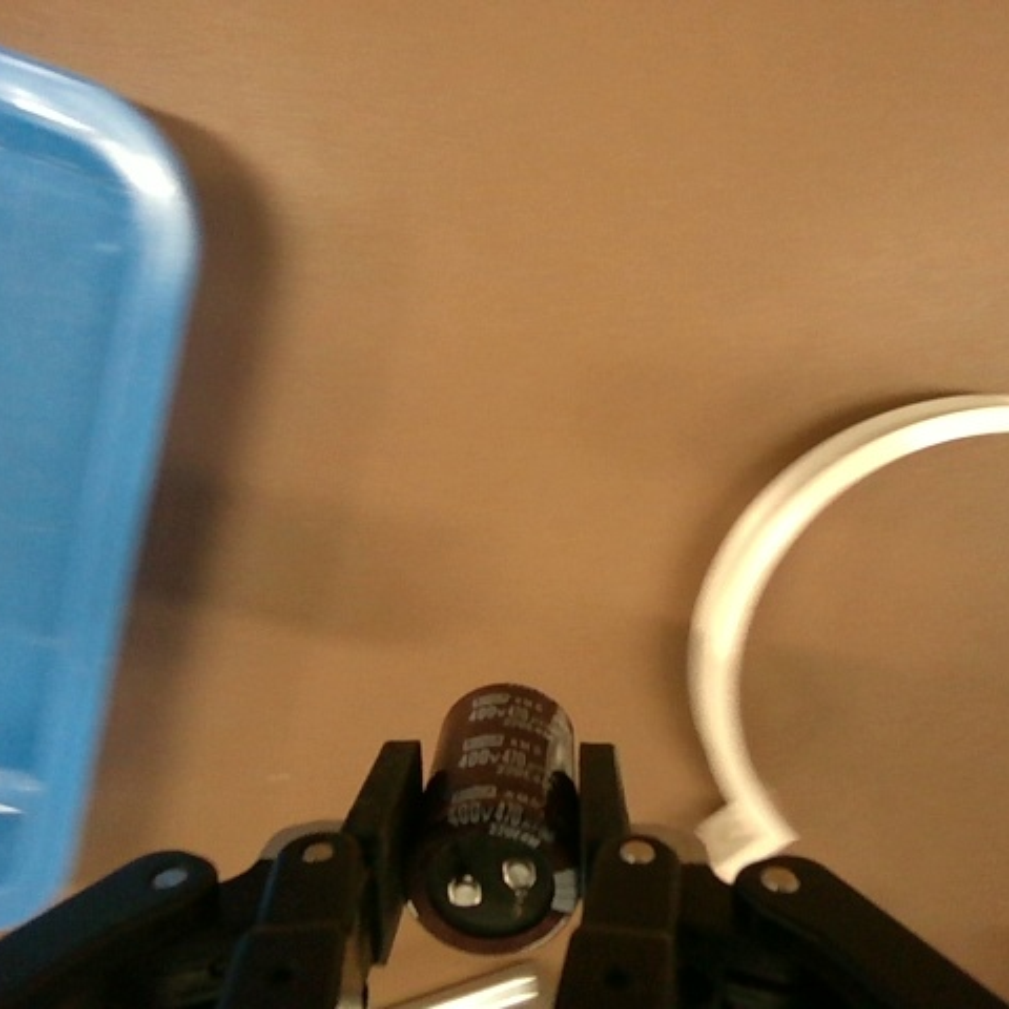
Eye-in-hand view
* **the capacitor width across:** 0.026 m
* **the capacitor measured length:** 0.049 m
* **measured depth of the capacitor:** 0.130 m
